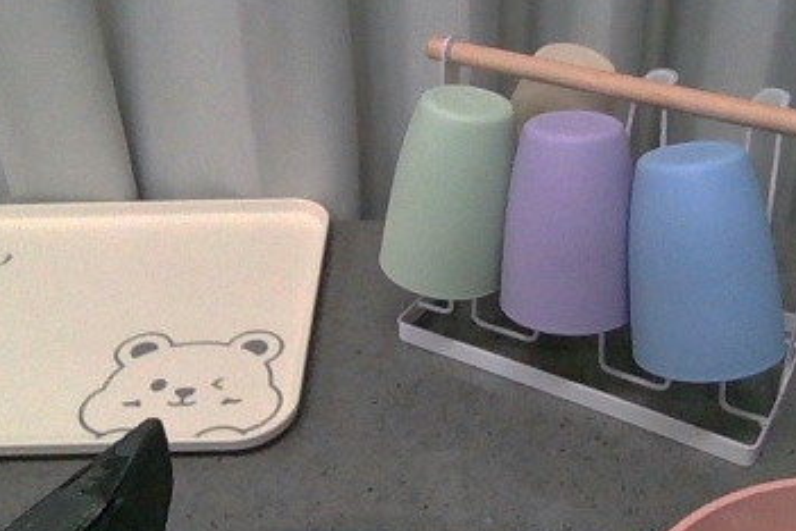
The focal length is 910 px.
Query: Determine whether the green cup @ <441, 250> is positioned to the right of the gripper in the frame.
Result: No
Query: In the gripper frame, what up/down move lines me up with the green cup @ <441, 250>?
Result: 7.4 in down
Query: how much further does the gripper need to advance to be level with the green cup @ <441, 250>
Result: 14.1 in
